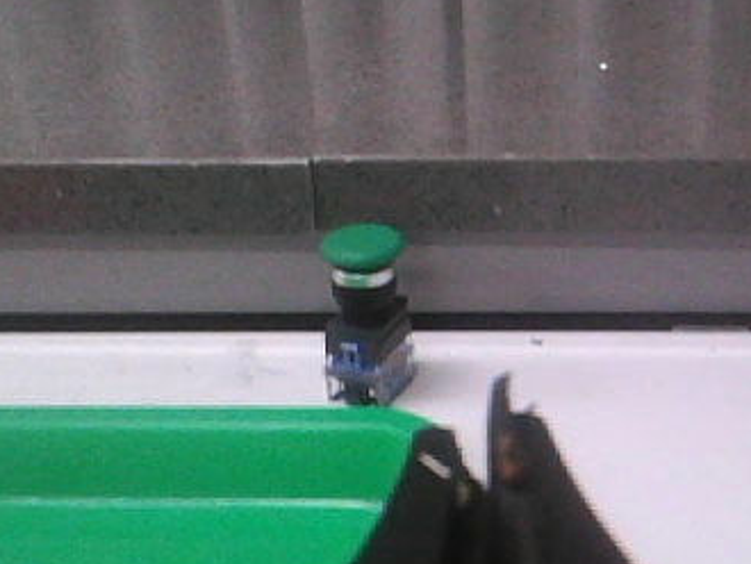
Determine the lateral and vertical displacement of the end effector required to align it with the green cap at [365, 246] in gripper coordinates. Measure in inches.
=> left: 1.9 inches, down: 4.7 inches
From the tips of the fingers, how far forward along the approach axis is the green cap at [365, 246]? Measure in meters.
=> roughly 0.358 meters
